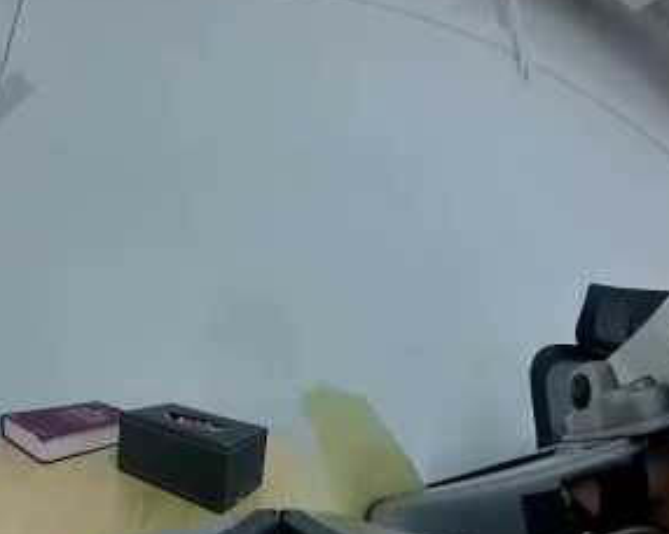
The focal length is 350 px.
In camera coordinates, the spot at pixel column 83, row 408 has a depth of 54.1 cm.
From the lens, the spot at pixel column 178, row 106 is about 91.1 cm away.
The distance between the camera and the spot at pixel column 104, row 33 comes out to 88.5 cm.
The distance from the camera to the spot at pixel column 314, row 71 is 104.3 cm.
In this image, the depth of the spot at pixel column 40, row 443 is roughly 36.9 cm.
